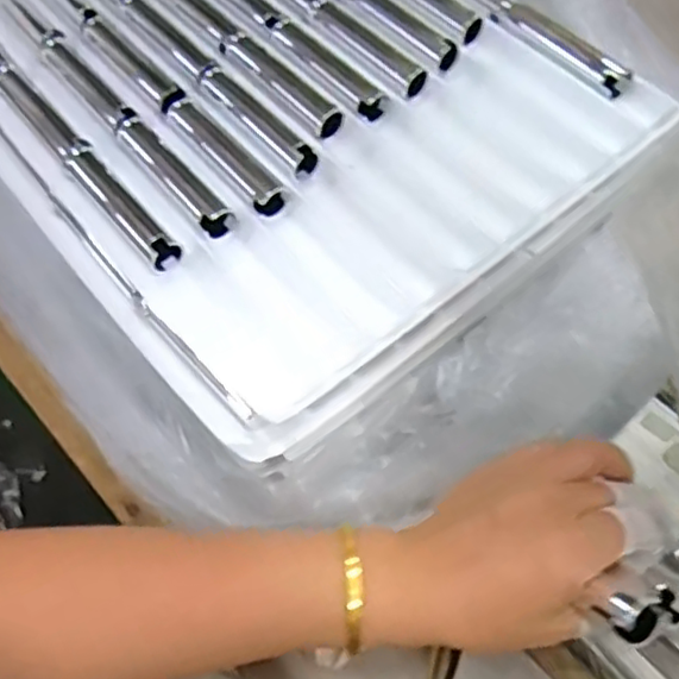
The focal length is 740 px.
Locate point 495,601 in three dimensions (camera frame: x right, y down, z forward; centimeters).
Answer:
(6.5, 10.9, 31.4)

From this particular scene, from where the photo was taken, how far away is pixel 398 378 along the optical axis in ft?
1.242

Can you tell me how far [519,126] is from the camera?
18.61 inches

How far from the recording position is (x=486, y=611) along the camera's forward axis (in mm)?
315

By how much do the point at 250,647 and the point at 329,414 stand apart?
0.358ft

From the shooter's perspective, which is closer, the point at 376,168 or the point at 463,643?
the point at 463,643

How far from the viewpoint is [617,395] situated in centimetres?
39.5

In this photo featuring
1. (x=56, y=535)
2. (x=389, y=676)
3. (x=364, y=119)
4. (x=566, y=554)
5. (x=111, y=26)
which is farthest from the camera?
(x=111, y=26)

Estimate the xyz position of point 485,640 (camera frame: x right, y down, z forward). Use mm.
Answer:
(62, 128, 320)

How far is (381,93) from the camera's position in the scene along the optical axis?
0.420m

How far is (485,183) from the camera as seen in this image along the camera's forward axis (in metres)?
0.461

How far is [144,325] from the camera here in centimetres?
38.9

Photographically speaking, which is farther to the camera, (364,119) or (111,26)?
(111,26)

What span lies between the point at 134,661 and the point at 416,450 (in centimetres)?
16.6

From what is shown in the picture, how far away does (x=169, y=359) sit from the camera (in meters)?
0.384

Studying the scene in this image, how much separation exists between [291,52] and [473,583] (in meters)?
0.328

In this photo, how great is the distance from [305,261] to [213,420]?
0.108 metres

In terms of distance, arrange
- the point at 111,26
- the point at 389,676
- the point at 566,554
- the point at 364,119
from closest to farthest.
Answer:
the point at 566,554, the point at 389,676, the point at 364,119, the point at 111,26

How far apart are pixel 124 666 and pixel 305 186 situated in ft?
0.836

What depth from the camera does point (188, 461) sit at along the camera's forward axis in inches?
15.91

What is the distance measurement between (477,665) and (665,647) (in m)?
0.092

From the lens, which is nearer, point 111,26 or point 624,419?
point 624,419

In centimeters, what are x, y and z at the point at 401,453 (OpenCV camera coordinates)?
(3.2, 5.9, 39.0)
